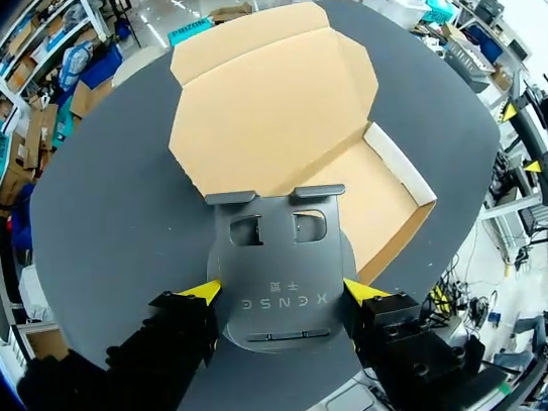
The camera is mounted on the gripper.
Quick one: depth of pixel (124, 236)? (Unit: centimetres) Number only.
25.1
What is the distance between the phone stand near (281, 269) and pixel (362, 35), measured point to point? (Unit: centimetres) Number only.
55.7
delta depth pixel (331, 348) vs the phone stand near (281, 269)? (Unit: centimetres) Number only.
12.3
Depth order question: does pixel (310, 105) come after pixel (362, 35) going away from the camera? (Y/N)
N
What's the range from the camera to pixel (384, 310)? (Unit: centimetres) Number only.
6.3
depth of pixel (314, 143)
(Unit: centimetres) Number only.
22.7
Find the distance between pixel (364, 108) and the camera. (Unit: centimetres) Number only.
23.9
